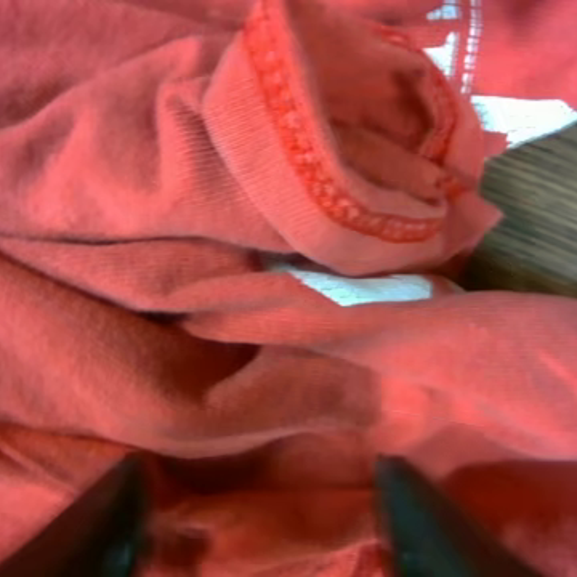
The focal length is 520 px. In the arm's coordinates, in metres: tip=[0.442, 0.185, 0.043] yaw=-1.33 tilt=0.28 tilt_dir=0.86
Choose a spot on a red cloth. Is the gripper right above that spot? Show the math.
Red cloth: at (42, 318)
Where the gripper would land: (279, 456)
Offset right in the image ≈ -0.033 m
Offset up in the image ≈ 0.033 m
Image right, in the arm's axes = (cos(yaw), sin(yaw)) = (cos(-1.33), sin(-1.33)) = (0.238, -0.971)
Image up, in the arm's axes = (-sin(yaw), cos(yaw)) = (0.971, 0.238)
Move = offset right × image right + offset up × image up = -0.033 × (0.238, -0.971) + 0.033 × (0.971, 0.238) = (0.024, 0.040) m
Goal = tip + move = (0.442, 0.185) + (0.024, 0.040) = (0.466, 0.225) m
Length of the move = √(0.024² + 0.040²) = 0.047 m
Lined up (within 0.02 m)? 0.047 ≥ 0.02, so no
